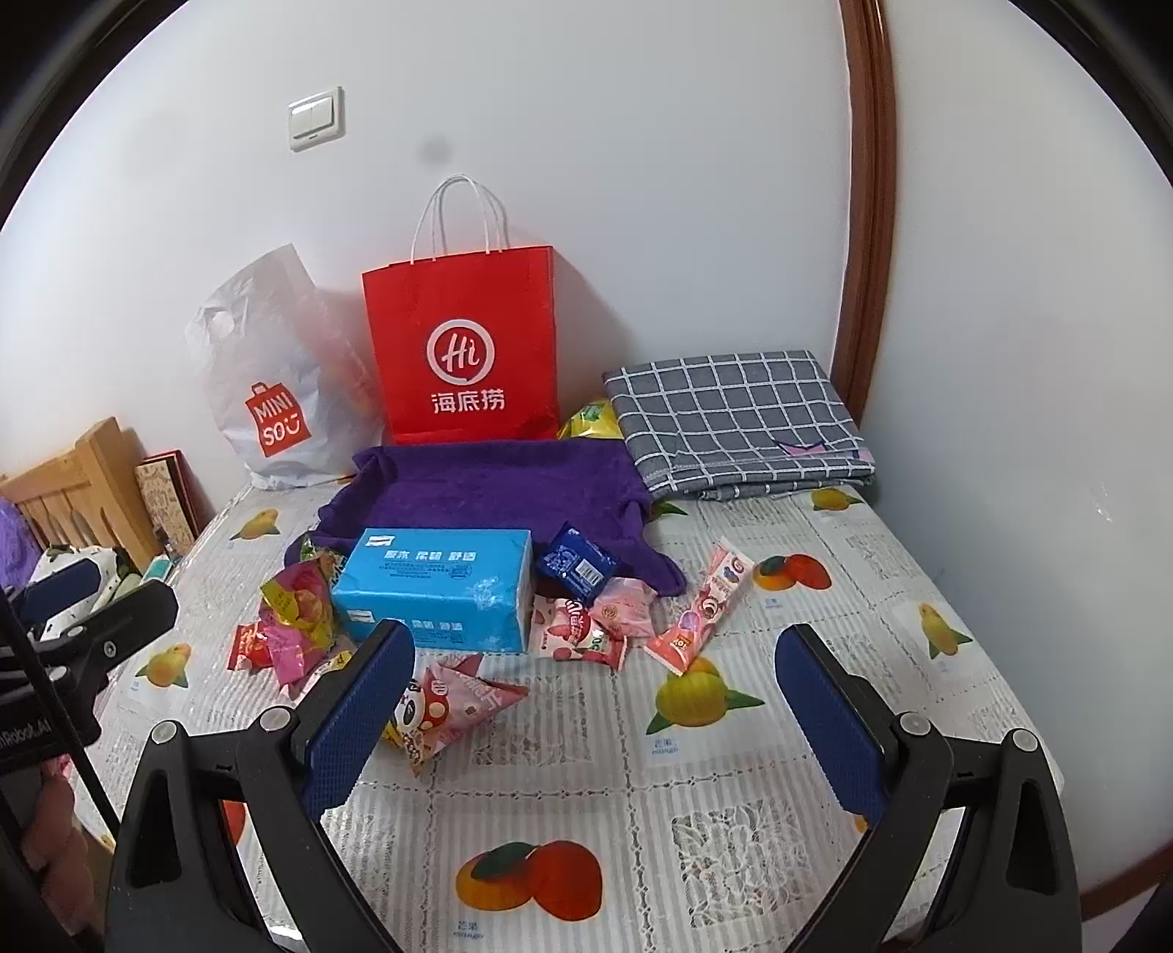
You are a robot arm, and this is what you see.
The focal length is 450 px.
[request] Can the hand, opened 0.07 metres, get around the blue snack pack at x=572, y=561?
[reply] Yes
[request] Identify the one closer to the camera: the blue tissue pack at x=458, y=587 or the grey checked cloth at x=715, y=425.
[reply] The blue tissue pack
